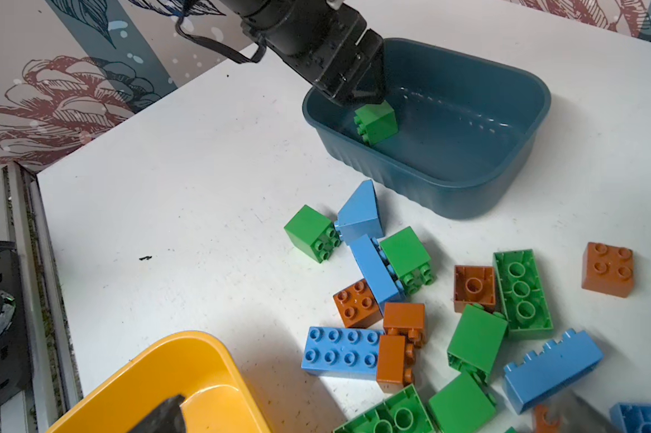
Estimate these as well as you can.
Operator: If the items were listed from top to bottom as they appear in the image, would the blue brick at [551, 368] come after the brown square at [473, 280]?
Options: no | yes
Robot: yes
Operator: Cropping away the lower part of the picture bit by bit, which of the brown square or the blue brick at [551, 368] is the last to remain?
Options: the brown square | the blue brick
Robot: the brown square
Operator: In a right-to-left scan of the image, is the brown square met after or before the midpoint?
Options: before | after
Robot: before
Operator: If someone said the camera shows the brown square on the gripper's left, would you disagree or agree?
Options: disagree | agree
Robot: disagree
